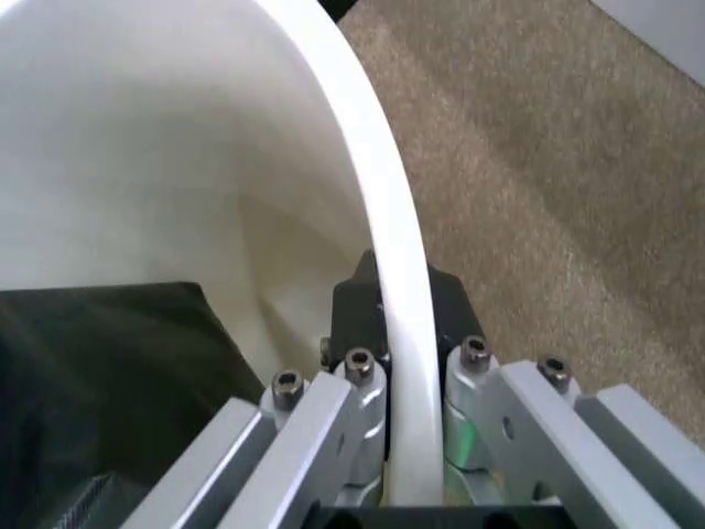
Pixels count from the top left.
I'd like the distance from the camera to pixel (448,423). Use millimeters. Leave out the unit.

93

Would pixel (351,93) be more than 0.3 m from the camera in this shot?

No.

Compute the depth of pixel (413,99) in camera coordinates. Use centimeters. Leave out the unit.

40.5

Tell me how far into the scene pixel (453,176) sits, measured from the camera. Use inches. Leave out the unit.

14.5

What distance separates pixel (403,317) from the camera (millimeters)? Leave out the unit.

98

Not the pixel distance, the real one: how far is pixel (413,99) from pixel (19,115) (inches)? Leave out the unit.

13.5

